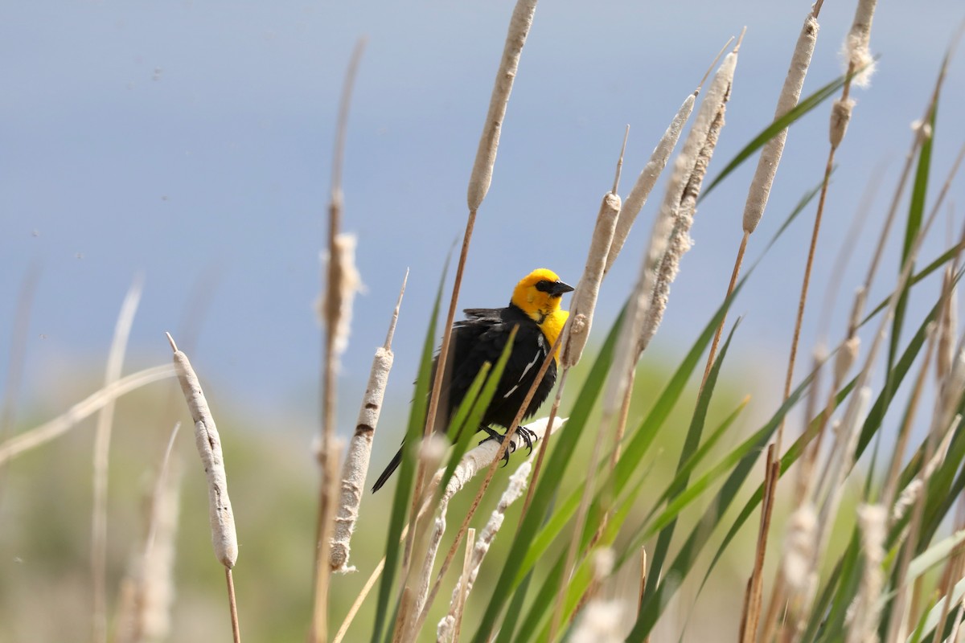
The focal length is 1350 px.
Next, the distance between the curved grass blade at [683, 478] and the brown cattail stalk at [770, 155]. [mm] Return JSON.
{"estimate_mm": 335}
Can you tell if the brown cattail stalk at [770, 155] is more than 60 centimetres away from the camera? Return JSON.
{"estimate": true}
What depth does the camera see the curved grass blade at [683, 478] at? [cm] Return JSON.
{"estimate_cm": 85.7}
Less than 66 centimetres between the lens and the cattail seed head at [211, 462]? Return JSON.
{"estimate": false}
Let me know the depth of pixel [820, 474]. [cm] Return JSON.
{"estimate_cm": 81.1}
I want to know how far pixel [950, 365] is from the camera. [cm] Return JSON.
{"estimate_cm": 85.1}
